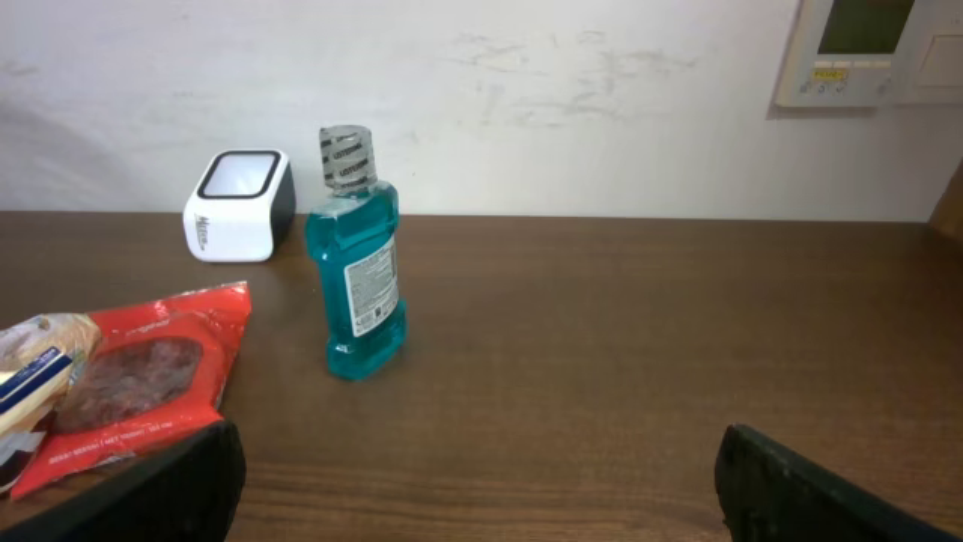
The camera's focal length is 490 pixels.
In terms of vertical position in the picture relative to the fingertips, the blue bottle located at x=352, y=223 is further up.
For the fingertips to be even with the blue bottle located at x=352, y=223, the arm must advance 0.214 meters.
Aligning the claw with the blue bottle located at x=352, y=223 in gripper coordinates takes 0.078 meters to the left and 0.028 meters down.
